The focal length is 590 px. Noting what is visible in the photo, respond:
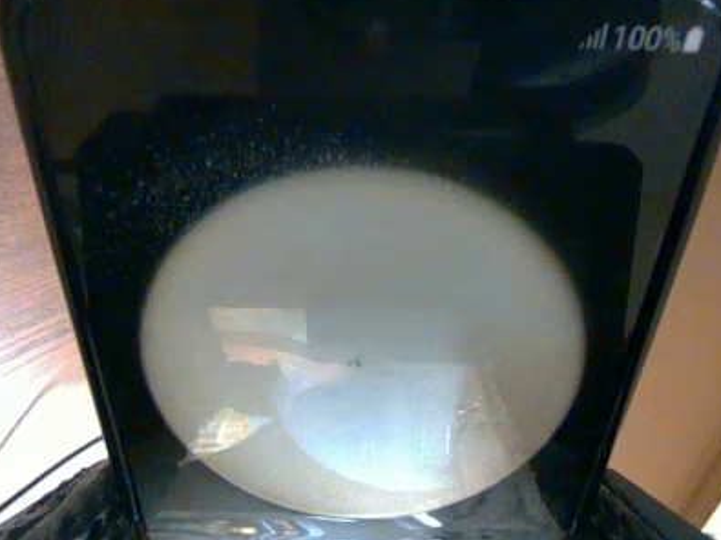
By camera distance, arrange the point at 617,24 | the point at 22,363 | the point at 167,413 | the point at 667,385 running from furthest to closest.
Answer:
the point at 667,385
the point at 22,363
the point at 167,413
the point at 617,24

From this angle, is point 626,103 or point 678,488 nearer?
point 626,103

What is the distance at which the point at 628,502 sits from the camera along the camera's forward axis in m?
0.08

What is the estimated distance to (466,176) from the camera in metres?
0.07

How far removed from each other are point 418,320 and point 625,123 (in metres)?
0.03

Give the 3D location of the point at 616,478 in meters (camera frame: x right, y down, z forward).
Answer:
(0.038, 0.031, 0.086)

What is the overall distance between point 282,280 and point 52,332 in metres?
0.35

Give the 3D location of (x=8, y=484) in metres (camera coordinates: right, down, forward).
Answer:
(-0.236, 0.144, 0.391)

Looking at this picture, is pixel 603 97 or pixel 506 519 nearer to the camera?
pixel 603 97

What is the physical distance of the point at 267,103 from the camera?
62 mm

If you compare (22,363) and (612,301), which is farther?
(22,363)

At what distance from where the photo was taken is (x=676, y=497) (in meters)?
0.91

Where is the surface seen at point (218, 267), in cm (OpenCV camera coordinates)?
(-1.7, 0.0, 7.0)

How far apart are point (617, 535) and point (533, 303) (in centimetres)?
3.8

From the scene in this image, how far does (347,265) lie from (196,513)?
0.159ft

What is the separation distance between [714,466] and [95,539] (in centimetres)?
103.2

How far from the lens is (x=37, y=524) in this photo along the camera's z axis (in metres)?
0.07

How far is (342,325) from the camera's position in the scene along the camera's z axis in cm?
7.4

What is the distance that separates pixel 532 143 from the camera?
0.208 ft

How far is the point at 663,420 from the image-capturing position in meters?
0.89

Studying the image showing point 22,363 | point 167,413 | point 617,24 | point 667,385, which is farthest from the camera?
point 667,385

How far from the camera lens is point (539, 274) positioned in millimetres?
70
